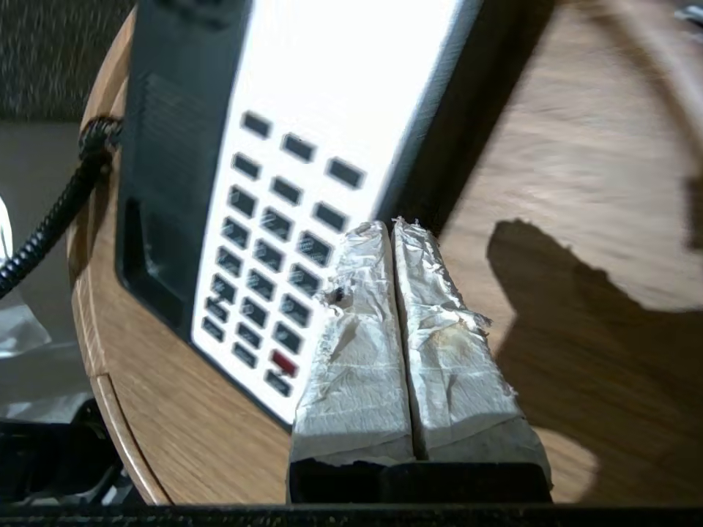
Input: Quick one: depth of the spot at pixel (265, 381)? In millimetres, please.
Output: Roughly 213 mm.
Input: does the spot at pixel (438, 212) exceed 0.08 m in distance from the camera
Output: Yes.
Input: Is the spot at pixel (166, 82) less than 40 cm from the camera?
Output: Yes.
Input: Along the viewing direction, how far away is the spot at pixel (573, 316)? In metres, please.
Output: Roughly 0.160 m.
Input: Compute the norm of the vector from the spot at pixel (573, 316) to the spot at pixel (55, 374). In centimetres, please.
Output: Roughly 68.3 cm.
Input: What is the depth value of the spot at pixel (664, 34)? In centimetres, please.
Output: Roughly 12.9 cm.
